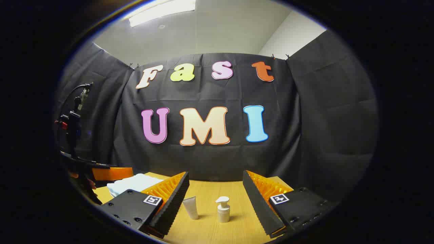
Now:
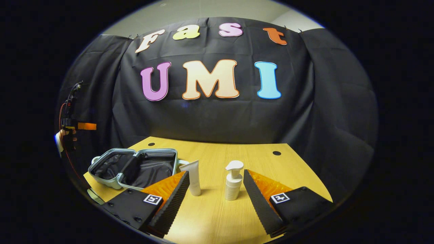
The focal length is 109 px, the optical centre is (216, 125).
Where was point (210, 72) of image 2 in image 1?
[204, 120]
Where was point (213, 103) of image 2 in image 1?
[207, 149]
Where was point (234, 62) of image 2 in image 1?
[225, 109]
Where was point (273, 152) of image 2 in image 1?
hidden
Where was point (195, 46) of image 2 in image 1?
[190, 91]
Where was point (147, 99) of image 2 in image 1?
[148, 140]
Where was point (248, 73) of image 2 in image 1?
[237, 119]
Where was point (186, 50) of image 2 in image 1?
[182, 95]
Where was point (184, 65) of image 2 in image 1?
[181, 112]
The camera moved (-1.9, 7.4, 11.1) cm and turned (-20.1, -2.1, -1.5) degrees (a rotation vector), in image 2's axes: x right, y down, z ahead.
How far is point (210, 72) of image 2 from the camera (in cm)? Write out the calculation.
In image 1: (204, 120)
Lens distortion: too large to triangulate
Estimated depth ≈ 65.0 cm
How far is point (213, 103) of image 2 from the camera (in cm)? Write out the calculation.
In image 1: (207, 149)
Lens distortion: small
Corrected for the turn = (207, 149) rotated by (20.1, 2.1, 1.5) degrees = (211, 110)
Disparity in y = 110 - 103 = 7 px, too small to triangulate
Estimated depth ≈ 69.3 cm
